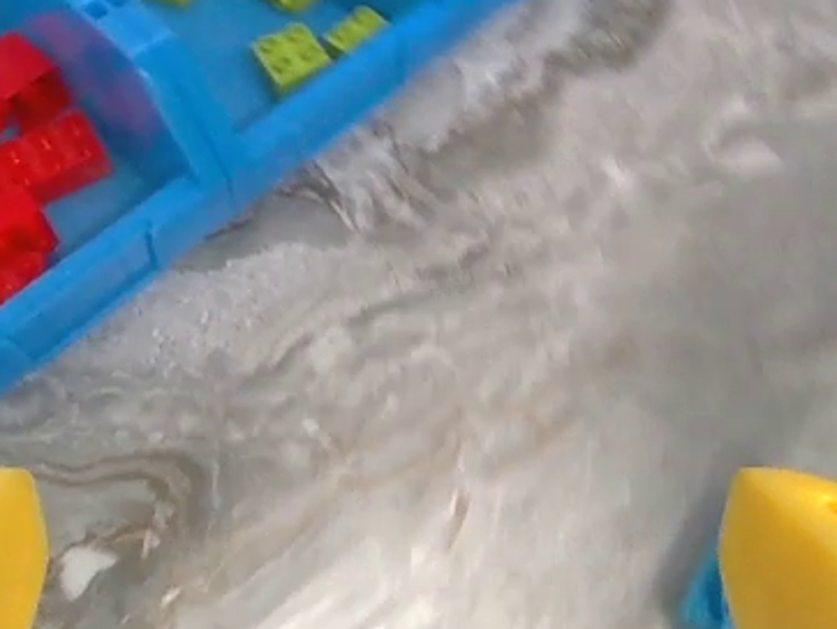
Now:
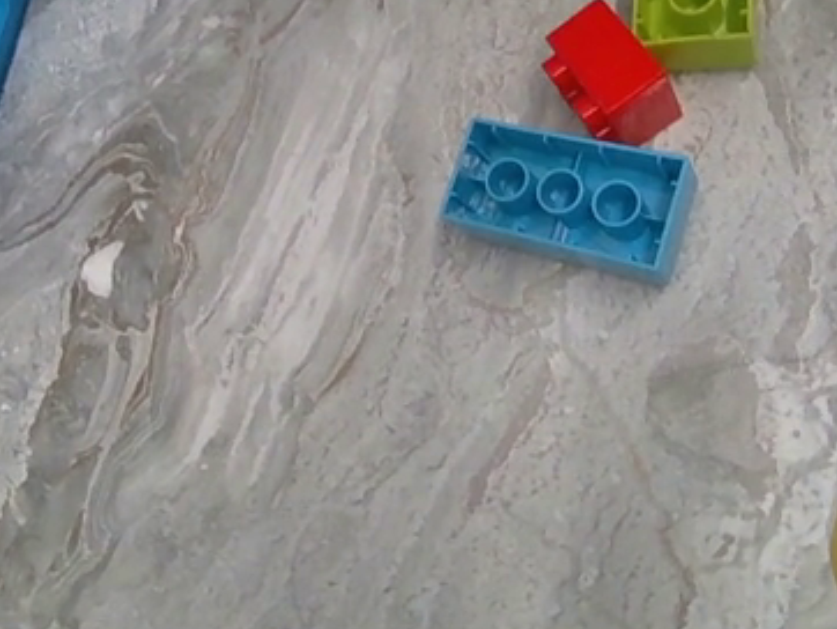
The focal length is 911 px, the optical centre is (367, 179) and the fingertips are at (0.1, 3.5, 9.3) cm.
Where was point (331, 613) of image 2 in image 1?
out of view
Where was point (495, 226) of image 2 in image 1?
out of view
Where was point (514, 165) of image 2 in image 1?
out of view
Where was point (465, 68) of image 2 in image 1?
out of view
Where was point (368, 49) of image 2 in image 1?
[417, 574]
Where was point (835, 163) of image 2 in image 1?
out of view
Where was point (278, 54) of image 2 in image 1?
[345, 509]
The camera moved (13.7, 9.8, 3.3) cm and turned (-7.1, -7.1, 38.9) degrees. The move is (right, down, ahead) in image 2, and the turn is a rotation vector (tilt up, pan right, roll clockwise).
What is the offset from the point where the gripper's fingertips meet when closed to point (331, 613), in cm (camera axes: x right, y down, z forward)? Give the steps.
Same point in image 1: out of view, so can't triangulate
Depth by eye ≈ 26.4 cm
Right of the camera = (x - centre x) × depth / focal length = (331 - 367) × 26.4 / 911 = -1.0 cm
Down from the camera = (y - centre y) × depth / focal length = (613 - 179) × 26.4 / 911 = 12.6 cm
Offset = (right, down, depth) - fingertips = (-1.0, 12.6, 26.4) - (0.1, 3.5, 9.3) = (-1.1, 9.1, 17.1) cm
If I closed now, would that point be between the fingertips? no
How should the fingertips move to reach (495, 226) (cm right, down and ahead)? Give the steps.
Same point in image 1: out of view, so can't triangulate
Depth by eye ≈ 25.4 cm
Right of the camera = (x - centre x) × depth / focal length = (495 - 367) × 25.4 / 911 = 3.6 cm
Down from the camera = (y - centre y) × depth / focal length = (226 - 179) × 25.4 / 911 = 1.3 cm
Offset = (right, down, depth) - fingertips = (3.6, 1.3, 25.4) - (0.1, 3.5, 9.3) = (3.5, -2.2, 16.1) cm
If I closed now, would that point be between the fingertips? no
